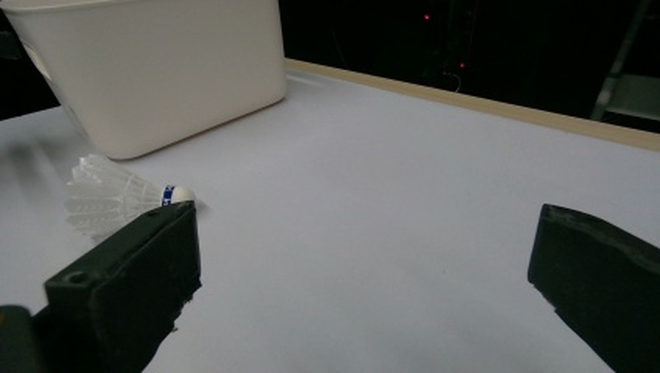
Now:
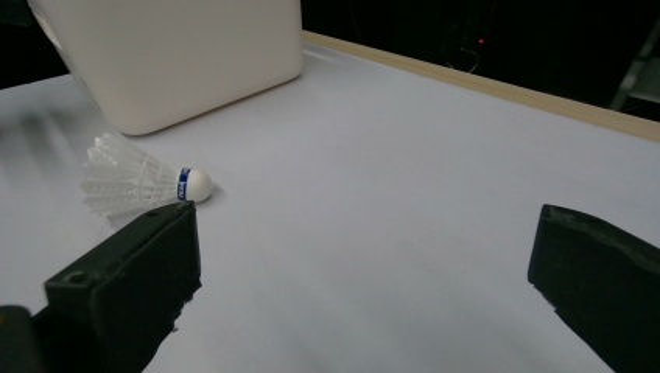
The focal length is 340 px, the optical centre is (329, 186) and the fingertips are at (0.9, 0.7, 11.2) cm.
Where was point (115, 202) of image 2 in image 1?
[99, 220]
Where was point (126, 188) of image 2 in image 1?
[111, 206]
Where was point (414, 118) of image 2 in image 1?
[397, 133]
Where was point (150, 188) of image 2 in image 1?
[135, 207]
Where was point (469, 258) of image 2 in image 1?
[460, 265]
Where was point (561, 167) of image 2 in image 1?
[542, 173]
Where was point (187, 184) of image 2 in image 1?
[172, 200]
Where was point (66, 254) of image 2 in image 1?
[50, 269]
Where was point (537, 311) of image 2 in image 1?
[533, 315]
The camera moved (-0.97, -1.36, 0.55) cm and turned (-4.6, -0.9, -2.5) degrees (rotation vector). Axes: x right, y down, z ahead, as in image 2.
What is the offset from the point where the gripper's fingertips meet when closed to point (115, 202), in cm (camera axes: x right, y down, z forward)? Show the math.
In image 1: (99, 220)
Lens distortion: small
Without the rotation = (99, 220) rotated by (4.6, 0.9, 2.5) degrees = (107, 183)
Parallax in y = 183 - 202 = -19 px
Pixels from centre = 183 - 186 = -3 px
Depth = (focal length * move down - pixels from centre * move ahead) / parallax = (340 * (-1.36) - (-3) * 0.55) / (-19) = (-462.4 - (-1.65)) / (-19) = -460.75 / (-19) = 24.2 cm
Right of the camera ≈ -15.4 cm
Down from the camera ≈ 1.1 cm
Offset = (right, down, depth) - fingertips = (-15.4, 1.1, 24.2) - (0.9, 0.7, 11.2) = (-16.3, 0.4, 13.0) cm
Between the fingers? no
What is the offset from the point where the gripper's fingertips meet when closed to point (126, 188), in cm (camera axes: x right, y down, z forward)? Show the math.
In image 1: (111, 206)
Lens distortion: small
Without the rotation = (111, 206) rotated by (4.6, 0.9, 2.5) degrees = (118, 169)
Parallax in y = 169 - 188 = -19 px
Pixels from centre = 169 - 186 = -17 px
Depth = (focal length * move down - pixels from centre * move ahead) / parallax = (340 * (-1.36) - (-17) * 0.55) / (-19) = (-462.4 - (-9.35)) / (-19) = -453.05 / (-19) = 23.8 cm
Right of the camera = (x - centre x) * depth / focal length = (126 - 329) * 23.8 / 340 = -14.2 cm
Down from the camera = (y - centre y) * depth / focal length = (188 - 186) * 23.8 / 340 = 0.1 cm
Offset = (right, down, depth) - fingertips = (-14.2, 0.1, 23.8) - (0.9, 0.7, 11.2) = (-15.1, -0.6, 12.6) cm
Between the fingers? no
